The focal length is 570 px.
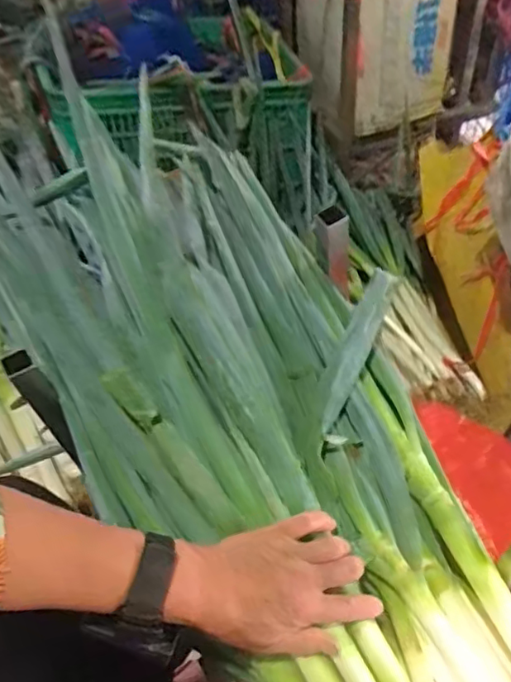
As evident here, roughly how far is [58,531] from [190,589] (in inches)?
3.77

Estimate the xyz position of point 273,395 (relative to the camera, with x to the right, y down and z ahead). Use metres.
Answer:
(0.018, 0.056, 0.511)

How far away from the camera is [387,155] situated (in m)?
1.61

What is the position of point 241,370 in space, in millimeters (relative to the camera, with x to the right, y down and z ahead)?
(-9, 35, 502)

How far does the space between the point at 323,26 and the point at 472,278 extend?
0.63 meters

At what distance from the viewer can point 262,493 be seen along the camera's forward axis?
46.7 cm

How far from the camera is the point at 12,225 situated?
0.70 m

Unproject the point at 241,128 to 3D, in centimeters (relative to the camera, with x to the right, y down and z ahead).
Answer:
(-1.2, -39.2, 141.7)

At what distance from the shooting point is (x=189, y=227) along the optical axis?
0.61 m

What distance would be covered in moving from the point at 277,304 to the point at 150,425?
19.7cm

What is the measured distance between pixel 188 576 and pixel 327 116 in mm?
1335

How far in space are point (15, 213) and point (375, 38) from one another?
0.95 m

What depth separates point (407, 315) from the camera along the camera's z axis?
45.74 inches

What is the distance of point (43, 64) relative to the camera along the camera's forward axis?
1.46m

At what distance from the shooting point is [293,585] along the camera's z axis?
1.293 ft

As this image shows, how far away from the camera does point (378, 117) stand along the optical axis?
146.5cm

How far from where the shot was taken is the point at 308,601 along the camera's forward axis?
1.288ft
